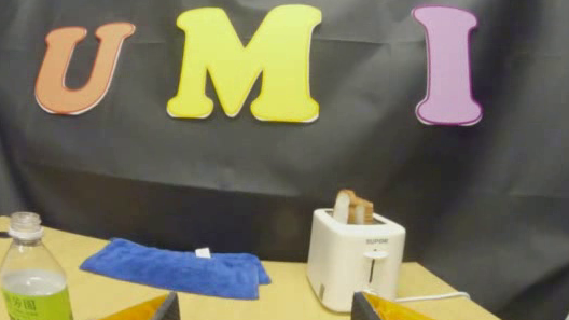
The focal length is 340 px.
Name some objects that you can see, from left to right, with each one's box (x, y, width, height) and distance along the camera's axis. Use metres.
- orange letter U: [34, 23, 102, 92]; 0.826 m
- blue towel: [81, 238, 189, 60]; 0.615 m
- yellow letter M: [167, 4, 154, 119]; 0.764 m
- white toaster: [307, 209, 98, 103]; 0.490 m

